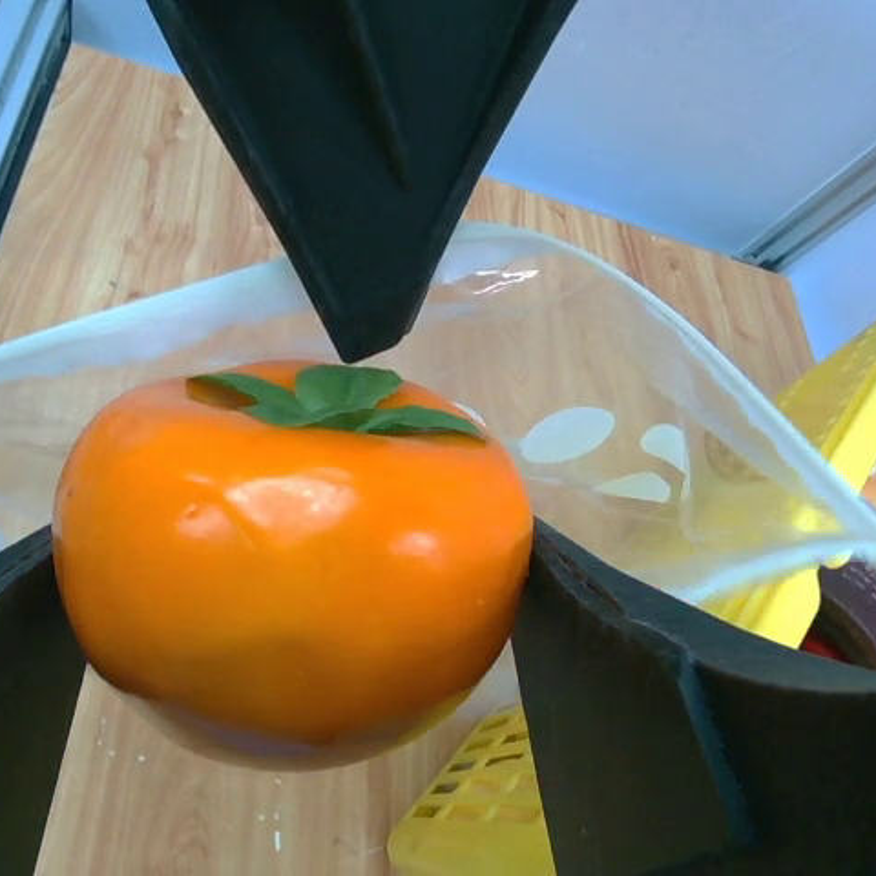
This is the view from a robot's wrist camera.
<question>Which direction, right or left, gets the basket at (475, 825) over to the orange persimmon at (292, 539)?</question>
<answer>left</answer>
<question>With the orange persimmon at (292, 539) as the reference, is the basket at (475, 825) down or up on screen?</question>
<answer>down</answer>
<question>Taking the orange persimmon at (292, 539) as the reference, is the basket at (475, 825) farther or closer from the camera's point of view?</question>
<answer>farther</answer>
